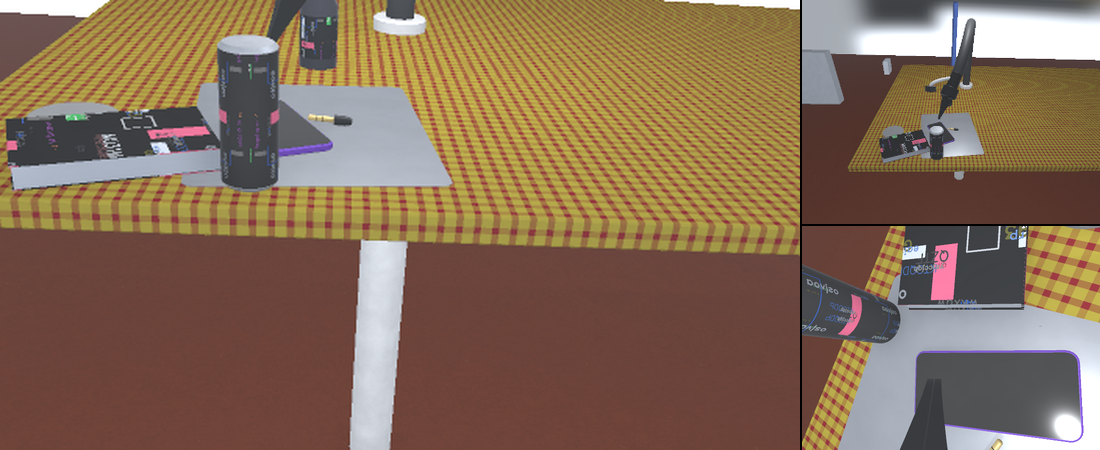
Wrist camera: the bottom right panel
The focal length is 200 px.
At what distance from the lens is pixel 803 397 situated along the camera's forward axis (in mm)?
1614

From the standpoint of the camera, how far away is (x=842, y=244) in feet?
5.336

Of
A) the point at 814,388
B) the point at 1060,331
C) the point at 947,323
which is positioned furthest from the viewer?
the point at 814,388

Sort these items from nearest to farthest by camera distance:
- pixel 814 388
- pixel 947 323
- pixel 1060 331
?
pixel 1060 331 < pixel 947 323 < pixel 814 388

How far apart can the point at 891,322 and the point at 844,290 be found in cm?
6.2

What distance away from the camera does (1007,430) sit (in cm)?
18.0

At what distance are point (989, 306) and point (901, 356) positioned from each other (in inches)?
4.56

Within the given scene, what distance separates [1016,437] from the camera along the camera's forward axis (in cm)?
18.4

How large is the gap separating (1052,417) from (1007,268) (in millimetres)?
134

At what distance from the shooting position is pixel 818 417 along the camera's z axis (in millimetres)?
274

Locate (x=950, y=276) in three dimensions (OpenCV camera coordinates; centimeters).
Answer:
(-0.1, -6.1, 19.8)

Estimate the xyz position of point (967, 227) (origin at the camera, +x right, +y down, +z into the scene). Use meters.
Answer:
(0.016, -0.109, 0.197)

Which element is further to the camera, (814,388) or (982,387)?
(814,388)

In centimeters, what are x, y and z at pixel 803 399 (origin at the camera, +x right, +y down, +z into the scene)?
(-118.6, 49.5, 161.0)

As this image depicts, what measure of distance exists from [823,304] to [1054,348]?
193 mm

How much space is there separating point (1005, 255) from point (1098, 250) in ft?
0.266

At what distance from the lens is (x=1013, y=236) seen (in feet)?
0.591

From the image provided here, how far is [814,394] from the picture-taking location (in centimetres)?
157.3

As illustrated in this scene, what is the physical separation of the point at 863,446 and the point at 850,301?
18.0 cm

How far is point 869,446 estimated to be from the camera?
0.239 m

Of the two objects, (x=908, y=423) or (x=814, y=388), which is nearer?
(x=908, y=423)

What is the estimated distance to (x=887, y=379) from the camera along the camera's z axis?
24.0cm
